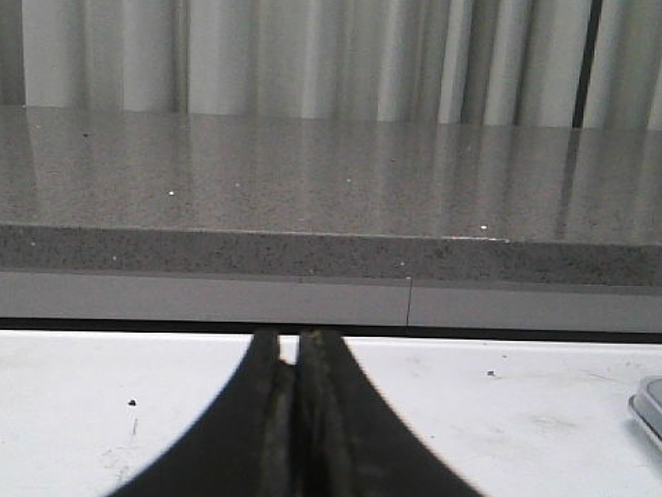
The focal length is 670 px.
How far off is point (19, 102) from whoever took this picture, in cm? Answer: 116.5cm
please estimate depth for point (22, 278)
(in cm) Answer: 57.3cm
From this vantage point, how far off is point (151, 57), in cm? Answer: 113.2cm
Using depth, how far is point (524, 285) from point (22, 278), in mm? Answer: 434mm
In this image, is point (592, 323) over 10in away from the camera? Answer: yes
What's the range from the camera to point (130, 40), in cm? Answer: 111.1cm
